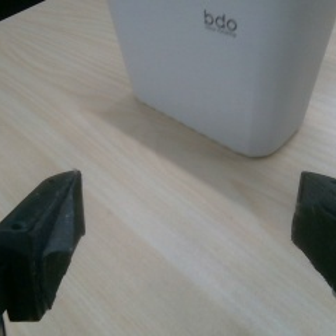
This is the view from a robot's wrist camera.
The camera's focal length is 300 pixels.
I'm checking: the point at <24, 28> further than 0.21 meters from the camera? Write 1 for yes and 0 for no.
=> 1
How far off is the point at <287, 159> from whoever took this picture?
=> approximately 0.217 meters
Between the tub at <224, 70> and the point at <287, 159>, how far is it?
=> approximately 0.083 meters
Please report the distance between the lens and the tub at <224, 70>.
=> approximately 0.176 meters
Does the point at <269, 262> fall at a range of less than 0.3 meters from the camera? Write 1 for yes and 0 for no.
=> 1
